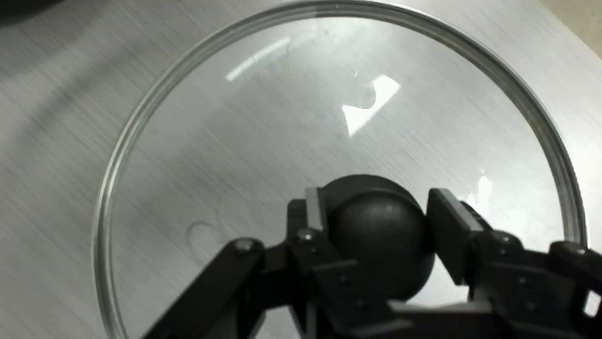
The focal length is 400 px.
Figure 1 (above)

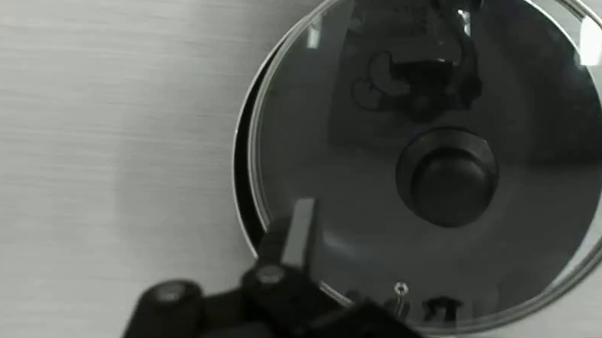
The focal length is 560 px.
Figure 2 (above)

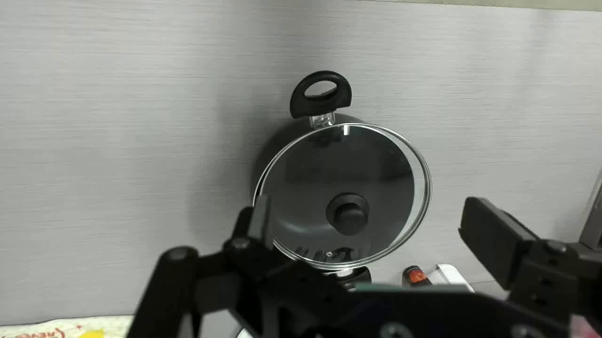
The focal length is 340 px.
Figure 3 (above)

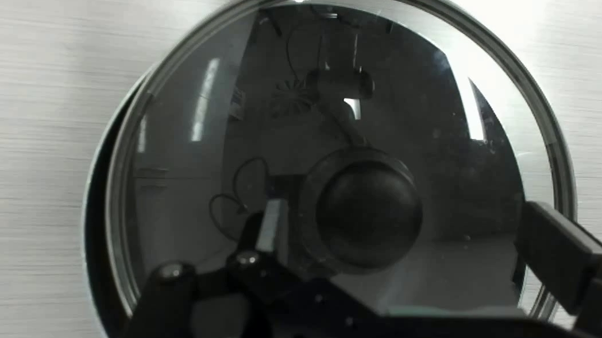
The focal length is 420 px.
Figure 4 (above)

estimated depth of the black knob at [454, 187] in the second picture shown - 12.2 in.
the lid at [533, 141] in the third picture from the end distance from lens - 13.8 in.
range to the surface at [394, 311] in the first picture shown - 3.5 in.
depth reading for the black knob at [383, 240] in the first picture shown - 6.2 in.
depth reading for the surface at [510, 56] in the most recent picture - 8.7 in.
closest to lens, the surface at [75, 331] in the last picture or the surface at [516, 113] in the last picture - The surface at [516, 113] in the last picture.
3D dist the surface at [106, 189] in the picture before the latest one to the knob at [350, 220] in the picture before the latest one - 15.1 in.
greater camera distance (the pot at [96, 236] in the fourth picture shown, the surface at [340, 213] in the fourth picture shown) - The pot at [96, 236] in the fourth picture shown.
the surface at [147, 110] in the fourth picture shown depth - 8.8 in.
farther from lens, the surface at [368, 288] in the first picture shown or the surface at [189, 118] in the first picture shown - The surface at [189, 118] in the first picture shown.
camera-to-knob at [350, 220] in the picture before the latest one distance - 18.3 in.
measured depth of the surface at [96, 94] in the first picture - 12.2 in.
